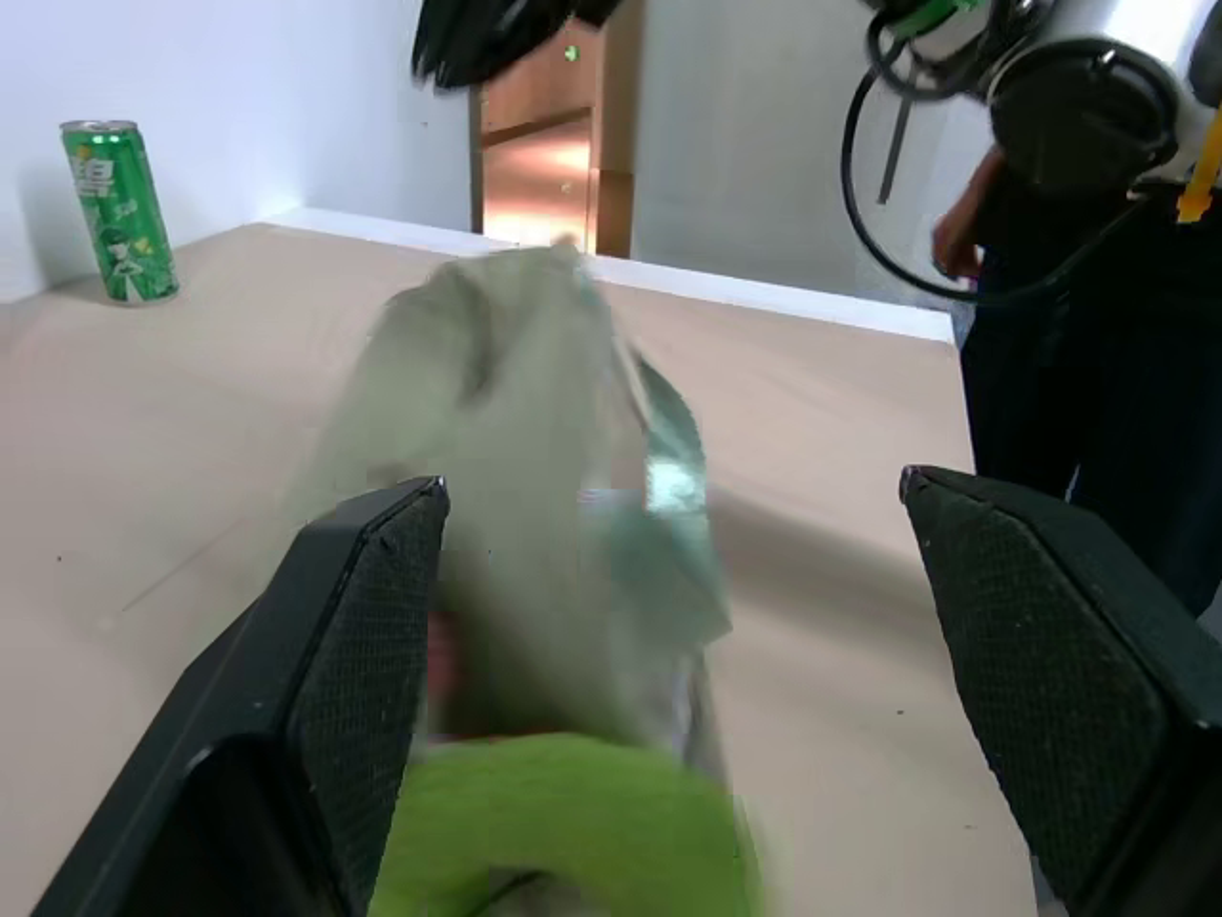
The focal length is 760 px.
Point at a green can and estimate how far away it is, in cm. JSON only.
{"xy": [119, 211], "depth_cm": 58.5}
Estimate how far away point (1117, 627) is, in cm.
6.2
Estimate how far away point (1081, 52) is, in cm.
26.5
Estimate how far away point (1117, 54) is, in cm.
26.2
